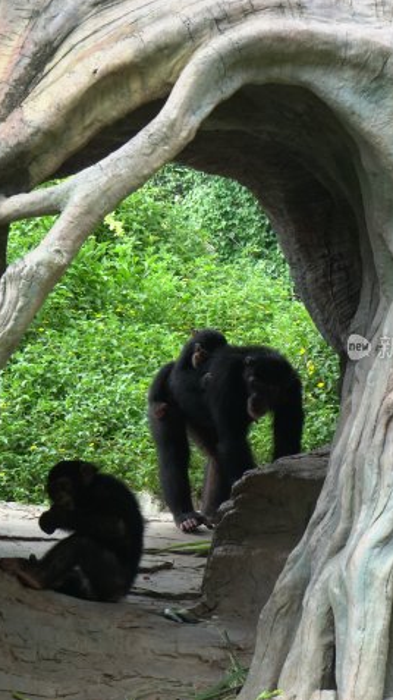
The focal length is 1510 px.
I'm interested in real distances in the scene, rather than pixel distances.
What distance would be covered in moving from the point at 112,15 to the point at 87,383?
7820 mm

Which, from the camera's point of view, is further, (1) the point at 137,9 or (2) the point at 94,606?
(2) the point at 94,606

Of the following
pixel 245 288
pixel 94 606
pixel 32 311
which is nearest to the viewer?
pixel 32 311

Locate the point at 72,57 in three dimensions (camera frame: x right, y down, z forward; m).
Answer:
(-0.47, -1.10, 5.72)

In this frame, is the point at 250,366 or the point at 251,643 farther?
the point at 250,366

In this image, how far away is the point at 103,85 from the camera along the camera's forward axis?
5.72 metres

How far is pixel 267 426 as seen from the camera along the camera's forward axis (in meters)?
13.6

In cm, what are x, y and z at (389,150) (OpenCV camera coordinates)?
(78, -80, 607)

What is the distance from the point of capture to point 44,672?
6.93 metres

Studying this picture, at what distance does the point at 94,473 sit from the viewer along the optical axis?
8.38 meters

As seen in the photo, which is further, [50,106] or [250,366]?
[250,366]

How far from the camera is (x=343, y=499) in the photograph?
6.11 m

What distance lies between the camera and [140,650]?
7270 millimetres

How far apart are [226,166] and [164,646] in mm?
2489

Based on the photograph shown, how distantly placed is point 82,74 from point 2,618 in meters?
2.75

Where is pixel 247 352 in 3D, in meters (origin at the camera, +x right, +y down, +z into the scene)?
(0.33, 0.02, 9.98)

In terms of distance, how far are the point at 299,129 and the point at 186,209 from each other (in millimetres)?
12713

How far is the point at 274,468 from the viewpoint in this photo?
27.3 ft

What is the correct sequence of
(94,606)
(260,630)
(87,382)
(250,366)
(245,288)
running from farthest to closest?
(245,288) > (87,382) > (250,366) > (94,606) > (260,630)

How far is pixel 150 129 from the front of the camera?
554 centimetres

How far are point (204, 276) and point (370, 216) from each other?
10.2m

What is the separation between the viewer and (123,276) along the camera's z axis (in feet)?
52.0

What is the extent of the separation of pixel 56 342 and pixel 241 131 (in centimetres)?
725
